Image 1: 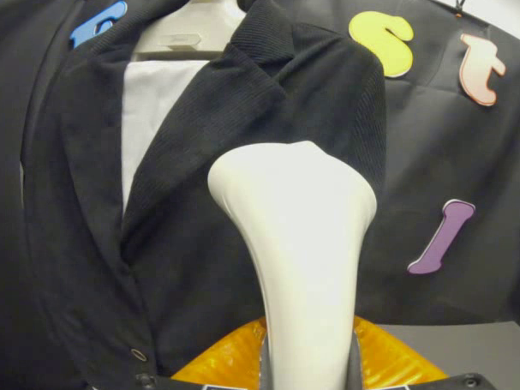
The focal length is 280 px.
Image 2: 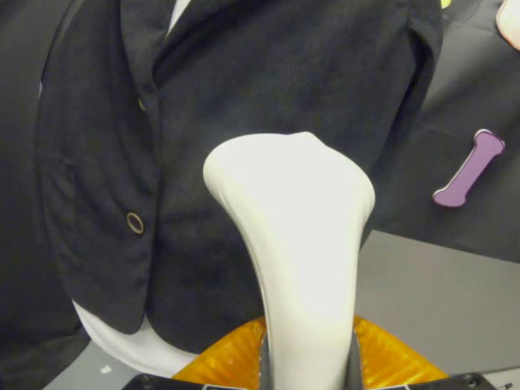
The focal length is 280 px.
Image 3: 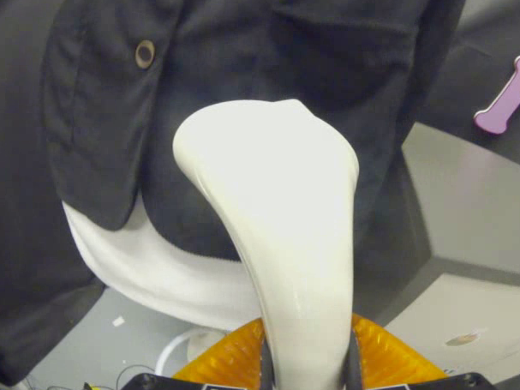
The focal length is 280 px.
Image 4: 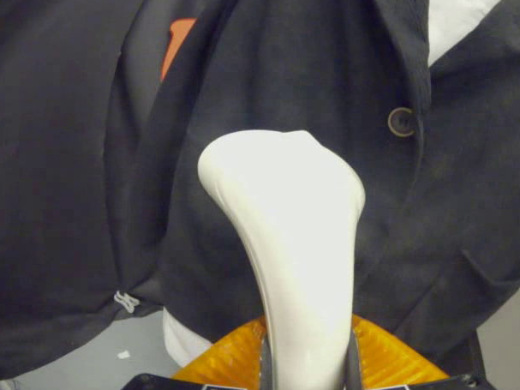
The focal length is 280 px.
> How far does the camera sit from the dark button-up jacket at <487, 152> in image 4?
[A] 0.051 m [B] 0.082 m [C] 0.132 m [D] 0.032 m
C
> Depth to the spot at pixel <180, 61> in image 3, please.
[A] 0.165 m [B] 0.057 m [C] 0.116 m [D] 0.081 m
A
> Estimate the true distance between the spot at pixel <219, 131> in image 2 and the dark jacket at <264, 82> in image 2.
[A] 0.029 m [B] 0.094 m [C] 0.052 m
C
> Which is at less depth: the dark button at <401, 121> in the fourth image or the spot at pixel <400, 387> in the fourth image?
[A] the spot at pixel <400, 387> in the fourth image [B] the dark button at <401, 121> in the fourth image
A
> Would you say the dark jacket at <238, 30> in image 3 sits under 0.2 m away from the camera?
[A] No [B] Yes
B
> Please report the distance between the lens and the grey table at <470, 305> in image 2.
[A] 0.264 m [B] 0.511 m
A
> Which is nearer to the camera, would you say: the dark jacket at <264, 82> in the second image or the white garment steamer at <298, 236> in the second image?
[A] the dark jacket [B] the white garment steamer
B
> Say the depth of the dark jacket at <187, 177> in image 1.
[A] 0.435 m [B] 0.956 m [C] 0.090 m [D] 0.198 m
D
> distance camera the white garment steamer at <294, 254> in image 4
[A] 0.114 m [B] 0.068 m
A
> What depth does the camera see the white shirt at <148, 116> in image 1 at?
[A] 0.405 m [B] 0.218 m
B
